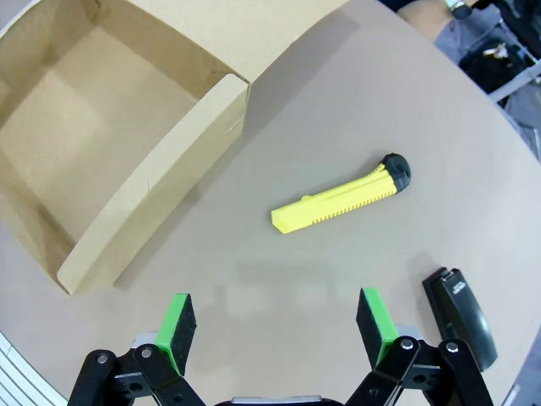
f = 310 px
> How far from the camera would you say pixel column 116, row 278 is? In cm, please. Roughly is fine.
23 centimetres
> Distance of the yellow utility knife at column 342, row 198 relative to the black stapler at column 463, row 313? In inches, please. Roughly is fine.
6 inches
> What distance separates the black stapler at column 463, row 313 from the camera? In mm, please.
238 millimetres
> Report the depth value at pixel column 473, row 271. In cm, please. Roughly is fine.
29 centimetres
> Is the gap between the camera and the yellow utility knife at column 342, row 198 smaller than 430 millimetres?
Yep
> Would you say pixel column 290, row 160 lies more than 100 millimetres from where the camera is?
Yep
